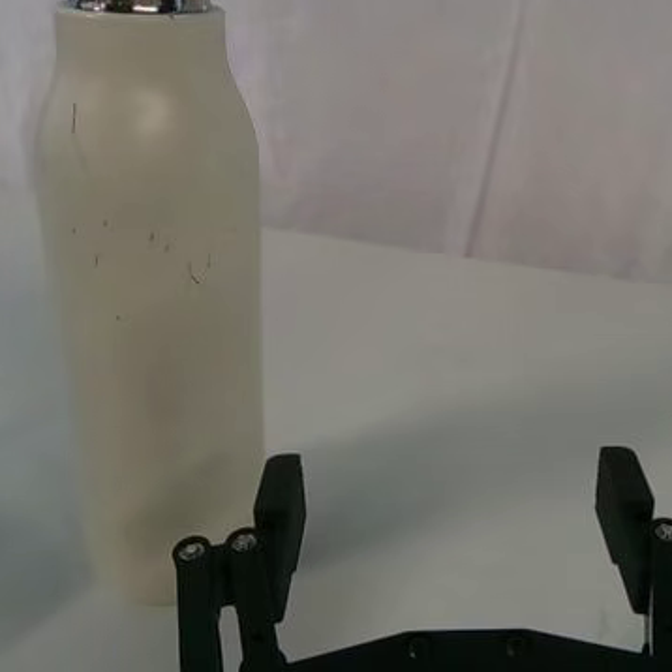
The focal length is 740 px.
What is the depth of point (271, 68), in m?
0.603
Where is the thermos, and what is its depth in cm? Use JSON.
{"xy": [151, 261], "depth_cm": 21.3}
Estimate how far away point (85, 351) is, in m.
0.223
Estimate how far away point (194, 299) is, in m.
0.221
